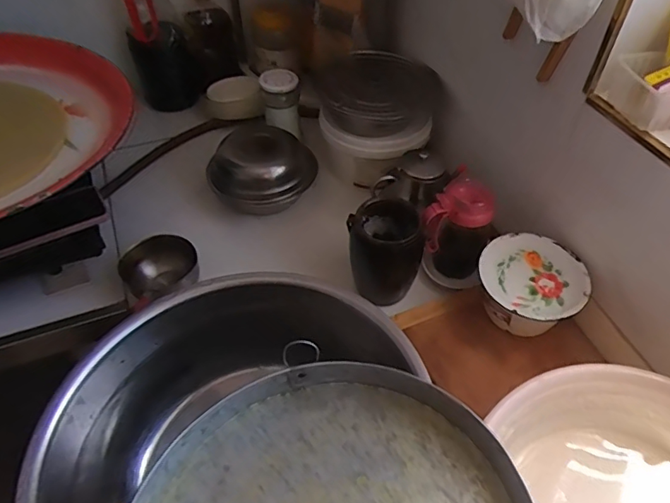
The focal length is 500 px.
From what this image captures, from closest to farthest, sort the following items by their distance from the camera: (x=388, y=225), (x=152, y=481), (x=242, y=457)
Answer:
(x=152, y=481), (x=242, y=457), (x=388, y=225)

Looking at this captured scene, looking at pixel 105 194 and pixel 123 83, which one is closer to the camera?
pixel 123 83

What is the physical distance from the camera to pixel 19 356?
79.9 cm

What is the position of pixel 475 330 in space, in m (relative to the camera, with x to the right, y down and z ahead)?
(0.207, 0.115, 0.714)

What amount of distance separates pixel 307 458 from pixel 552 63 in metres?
0.557

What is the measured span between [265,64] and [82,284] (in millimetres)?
612

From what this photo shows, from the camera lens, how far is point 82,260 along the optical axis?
822 millimetres

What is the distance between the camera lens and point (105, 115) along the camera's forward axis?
874 millimetres

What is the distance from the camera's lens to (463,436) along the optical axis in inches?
18.12

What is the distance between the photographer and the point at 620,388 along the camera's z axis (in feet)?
1.701

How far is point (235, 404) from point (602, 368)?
1.252 feet

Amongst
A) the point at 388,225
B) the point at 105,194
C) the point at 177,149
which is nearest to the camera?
the point at 388,225

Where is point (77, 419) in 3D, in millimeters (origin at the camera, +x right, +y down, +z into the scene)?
(-256, 168, 529)

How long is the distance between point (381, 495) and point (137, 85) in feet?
3.166

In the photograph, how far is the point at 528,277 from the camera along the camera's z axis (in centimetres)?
67.1

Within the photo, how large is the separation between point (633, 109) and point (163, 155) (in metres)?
0.863

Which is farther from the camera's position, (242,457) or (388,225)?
(388,225)

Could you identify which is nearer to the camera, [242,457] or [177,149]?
[242,457]

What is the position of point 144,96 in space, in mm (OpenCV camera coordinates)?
(-394, -324, 1089)

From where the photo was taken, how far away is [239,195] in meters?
0.876

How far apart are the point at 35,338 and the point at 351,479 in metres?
0.571

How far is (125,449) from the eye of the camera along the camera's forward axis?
55.9cm

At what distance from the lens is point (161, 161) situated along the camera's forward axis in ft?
3.416
